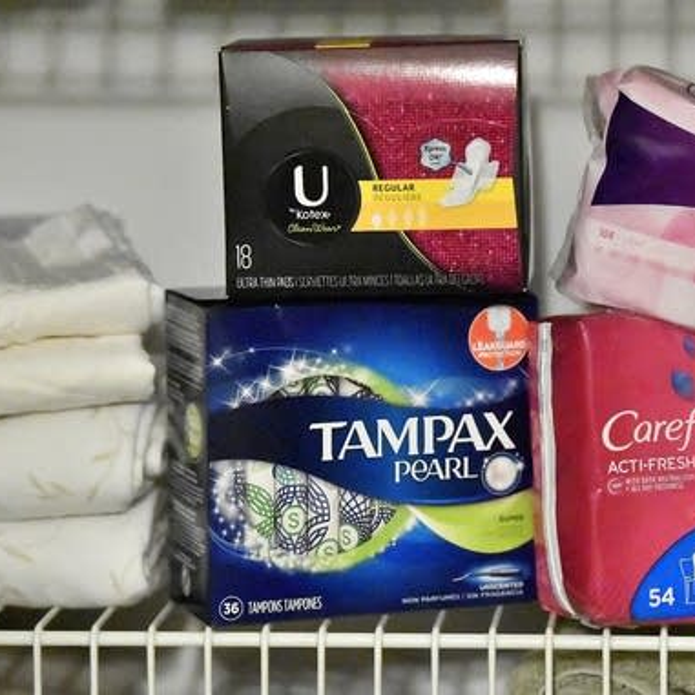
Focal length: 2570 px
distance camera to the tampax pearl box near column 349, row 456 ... 115.0cm
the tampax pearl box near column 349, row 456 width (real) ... 16.0cm
